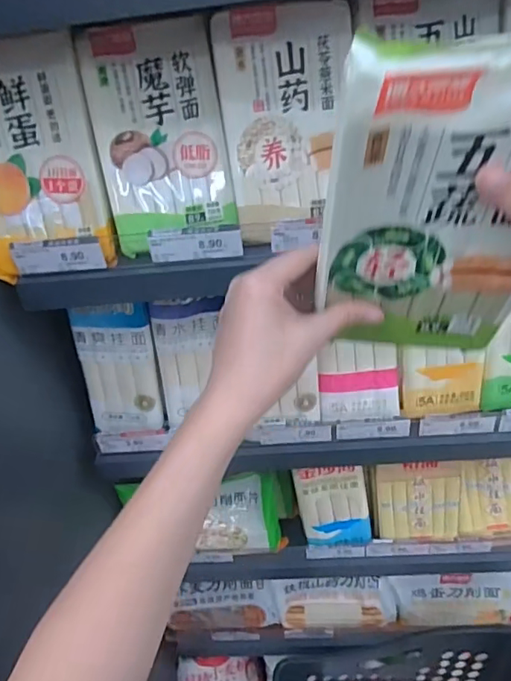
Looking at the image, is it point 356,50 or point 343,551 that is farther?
point 343,551

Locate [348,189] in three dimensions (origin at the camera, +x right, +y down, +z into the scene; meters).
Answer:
(0.051, -0.083, 0.293)

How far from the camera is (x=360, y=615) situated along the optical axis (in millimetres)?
1107

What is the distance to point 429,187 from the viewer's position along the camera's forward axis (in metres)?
0.292

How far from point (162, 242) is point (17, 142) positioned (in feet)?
0.607

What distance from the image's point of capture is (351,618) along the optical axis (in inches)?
43.87

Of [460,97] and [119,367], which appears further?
[119,367]

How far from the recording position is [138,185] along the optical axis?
59.9cm

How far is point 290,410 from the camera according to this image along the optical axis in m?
0.748

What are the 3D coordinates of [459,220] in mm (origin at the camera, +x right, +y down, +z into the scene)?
(120, -70, 312)

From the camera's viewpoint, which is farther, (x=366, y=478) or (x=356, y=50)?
(x=366, y=478)

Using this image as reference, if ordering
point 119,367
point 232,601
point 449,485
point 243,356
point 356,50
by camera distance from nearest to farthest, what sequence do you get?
1. point 356,50
2. point 243,356
3. point 119,367
4. point 449,485
5. point 232,601

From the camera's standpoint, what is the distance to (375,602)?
3.597 feet

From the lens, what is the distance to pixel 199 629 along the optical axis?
115.1cm

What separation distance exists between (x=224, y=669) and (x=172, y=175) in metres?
1.172

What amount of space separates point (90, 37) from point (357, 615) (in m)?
1.113

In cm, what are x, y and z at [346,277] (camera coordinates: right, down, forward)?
(6.1, -4.2, 35.9)

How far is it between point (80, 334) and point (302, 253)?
1.540ft

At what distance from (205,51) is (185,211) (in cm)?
16.8

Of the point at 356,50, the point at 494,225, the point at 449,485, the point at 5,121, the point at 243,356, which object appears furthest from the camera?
the point at 449,485

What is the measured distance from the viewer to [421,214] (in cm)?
30.9

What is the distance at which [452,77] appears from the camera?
0.244 metres

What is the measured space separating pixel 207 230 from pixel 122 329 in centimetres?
22.7
